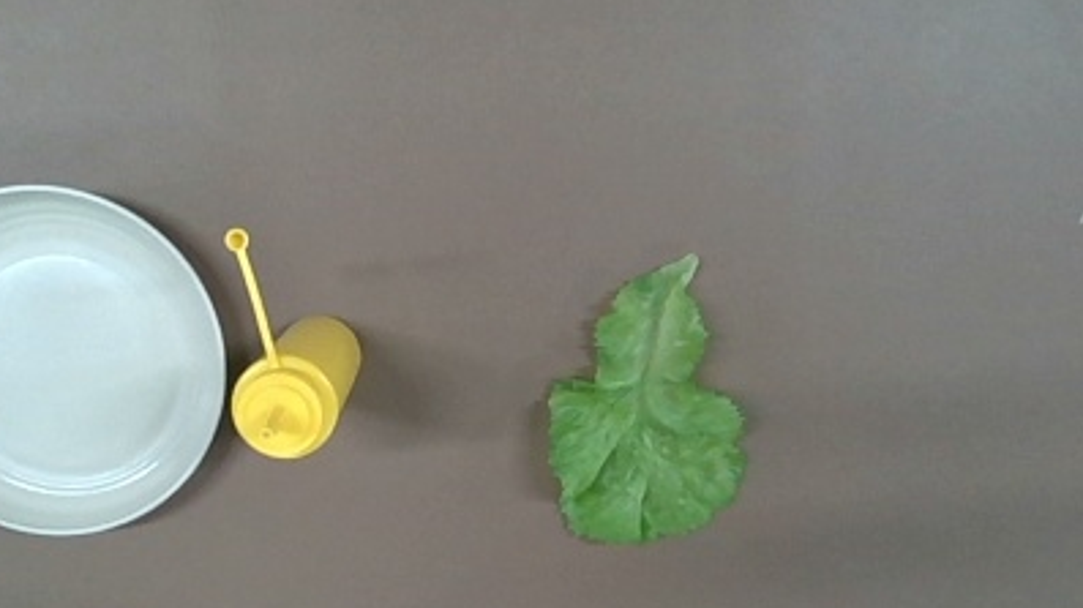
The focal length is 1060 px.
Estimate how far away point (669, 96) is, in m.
0.582
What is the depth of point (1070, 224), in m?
0.597
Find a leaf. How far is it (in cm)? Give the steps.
Position in the image: (645, 443)
Opposite edges: (609, 312), (672, 535)
Apparent size = √((672 - 609)² + (535 - 312)²) = 232 px
Physical size ≈ 13.8 cm
Depth = focal length · physical size / apparent size = 1060 · 13.8 / 232 = 63.1 cm
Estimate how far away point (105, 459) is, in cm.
61.5
